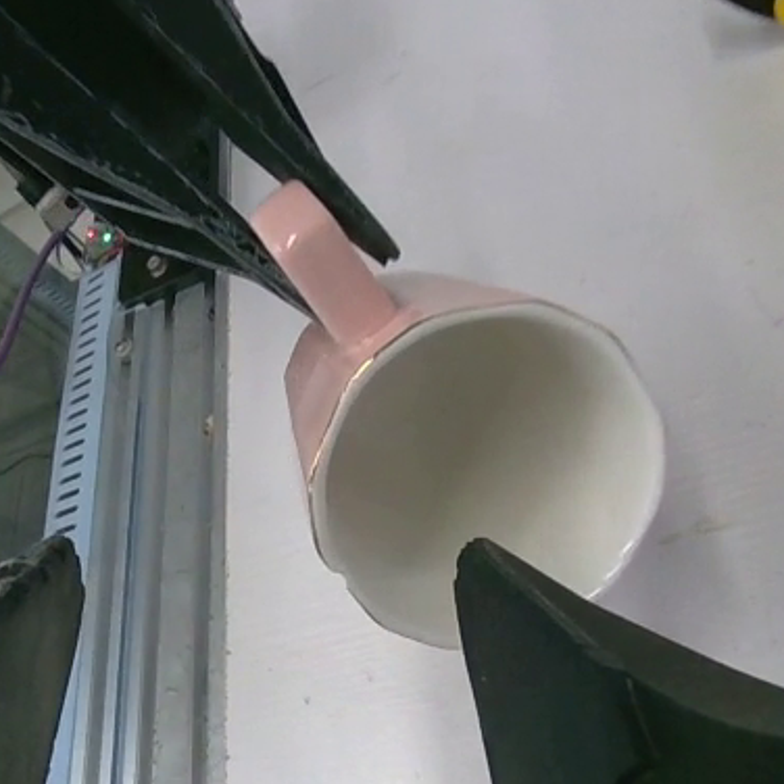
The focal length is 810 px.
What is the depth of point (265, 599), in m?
0.37
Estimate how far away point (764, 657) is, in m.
0.26
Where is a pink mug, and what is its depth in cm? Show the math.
Position in the image: (466, 411)
Endpoints: (295, 430), (633, 365)
Span in the image = sqrt((633 - 295)^2 + (430 - 365)^2) = 344 px
Physical span: about 7.7 cm
Distance from the camera = focal length * physical span / span in the image = 810 * 7.7 / 344 = 18.1 cm
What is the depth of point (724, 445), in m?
0.29
